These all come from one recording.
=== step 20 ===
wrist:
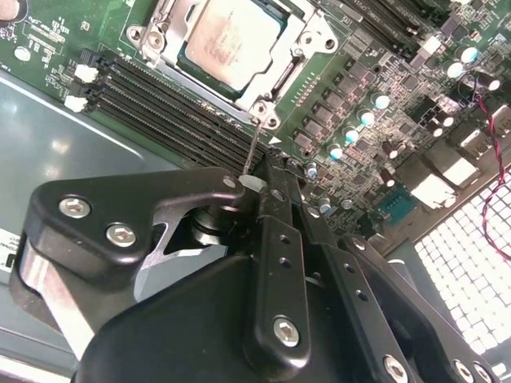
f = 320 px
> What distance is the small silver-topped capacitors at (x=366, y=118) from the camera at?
19.5 centimeters.
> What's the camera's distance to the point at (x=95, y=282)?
6.7 centimeters.
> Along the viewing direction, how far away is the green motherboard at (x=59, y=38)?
18.2 centimeters.
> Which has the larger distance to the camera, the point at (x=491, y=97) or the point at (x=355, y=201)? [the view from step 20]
The point at (x=355, y=201).
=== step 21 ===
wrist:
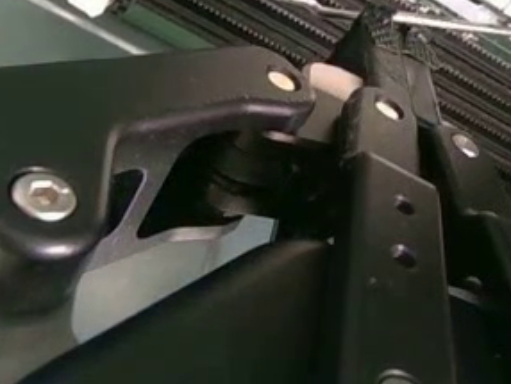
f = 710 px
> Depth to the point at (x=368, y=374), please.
6.6 centimeters.
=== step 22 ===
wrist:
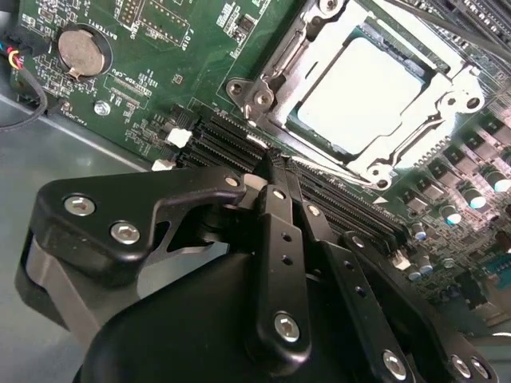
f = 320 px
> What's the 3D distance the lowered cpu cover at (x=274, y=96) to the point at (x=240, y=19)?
3.5 centimeters.
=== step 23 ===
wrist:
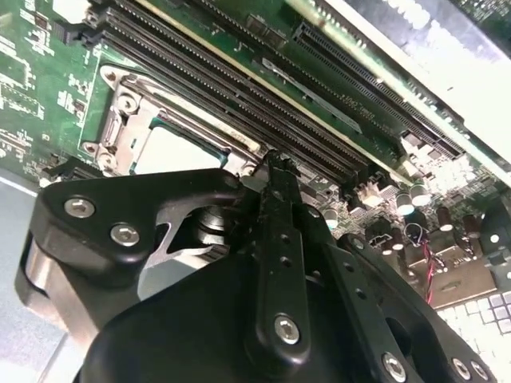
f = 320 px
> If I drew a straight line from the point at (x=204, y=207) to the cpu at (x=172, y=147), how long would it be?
6.9 centimeters.
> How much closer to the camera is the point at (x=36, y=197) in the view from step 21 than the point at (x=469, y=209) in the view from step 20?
11.6 centimeters.
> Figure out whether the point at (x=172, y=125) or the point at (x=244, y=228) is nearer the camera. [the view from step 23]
The point at (x=244, y=228).
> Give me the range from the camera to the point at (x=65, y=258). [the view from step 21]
7.0 centimeters.
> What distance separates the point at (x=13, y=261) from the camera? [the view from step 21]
6.9 centimeters.
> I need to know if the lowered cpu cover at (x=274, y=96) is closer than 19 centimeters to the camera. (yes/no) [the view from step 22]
Yes.
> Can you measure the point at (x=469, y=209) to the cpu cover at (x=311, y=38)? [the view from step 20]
13.4 centimeters.
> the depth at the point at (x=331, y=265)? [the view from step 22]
9.0 centimeters.
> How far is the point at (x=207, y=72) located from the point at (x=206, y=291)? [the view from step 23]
9.8 centimeters.
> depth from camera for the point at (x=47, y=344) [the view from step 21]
7.3 centimeters.
